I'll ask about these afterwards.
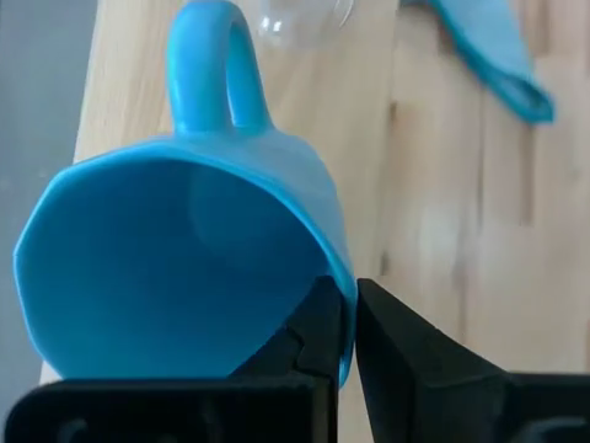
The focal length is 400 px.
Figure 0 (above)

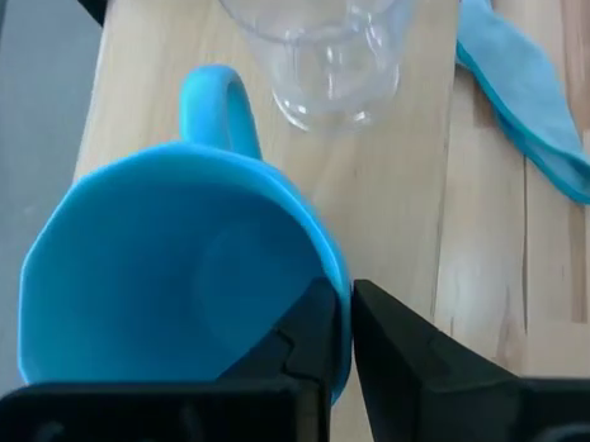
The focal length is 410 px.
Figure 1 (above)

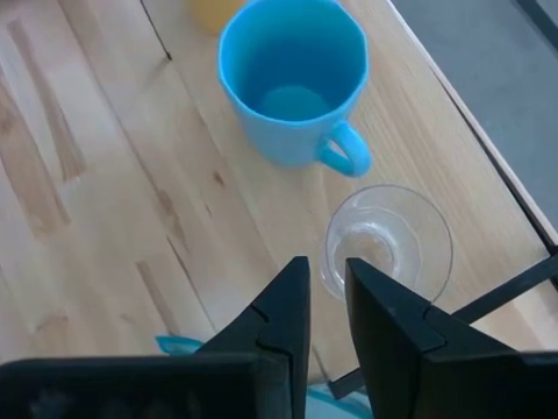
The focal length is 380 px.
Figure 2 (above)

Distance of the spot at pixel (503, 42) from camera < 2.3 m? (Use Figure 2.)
yes
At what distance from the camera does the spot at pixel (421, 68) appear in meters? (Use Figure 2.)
0.322 m
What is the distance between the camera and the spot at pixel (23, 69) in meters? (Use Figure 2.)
0.496 m
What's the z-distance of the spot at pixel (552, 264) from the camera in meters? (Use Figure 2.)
0.248 m
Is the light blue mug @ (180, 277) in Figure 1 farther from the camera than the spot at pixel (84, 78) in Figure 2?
no
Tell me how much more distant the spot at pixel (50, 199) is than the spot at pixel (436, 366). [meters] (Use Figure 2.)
0.402 m
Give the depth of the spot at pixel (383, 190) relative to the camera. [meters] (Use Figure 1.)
0.201 m
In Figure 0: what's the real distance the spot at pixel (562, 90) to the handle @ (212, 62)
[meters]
0.371 m
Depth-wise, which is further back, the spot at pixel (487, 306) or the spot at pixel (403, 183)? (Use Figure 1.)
the spot at pixel (487, 306)
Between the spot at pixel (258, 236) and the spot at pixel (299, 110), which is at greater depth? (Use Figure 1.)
the spot at pixel (299, 110)
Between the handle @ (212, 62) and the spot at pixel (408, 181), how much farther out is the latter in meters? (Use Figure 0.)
0.260 m
